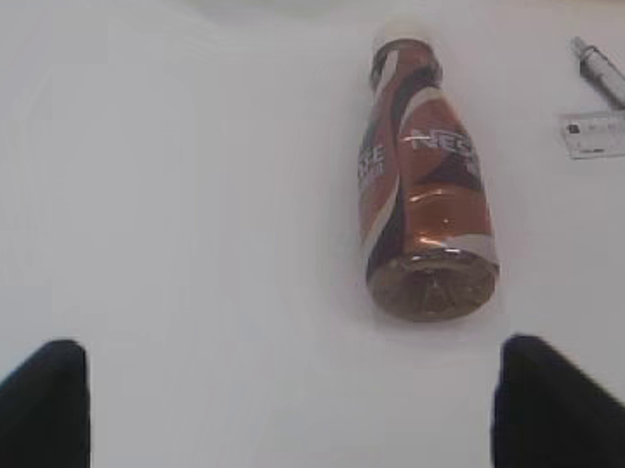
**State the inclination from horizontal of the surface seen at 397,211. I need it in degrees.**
29

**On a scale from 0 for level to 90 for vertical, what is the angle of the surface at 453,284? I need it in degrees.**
88

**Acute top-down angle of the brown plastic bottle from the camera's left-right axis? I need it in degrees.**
87

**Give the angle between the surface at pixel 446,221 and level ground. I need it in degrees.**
8

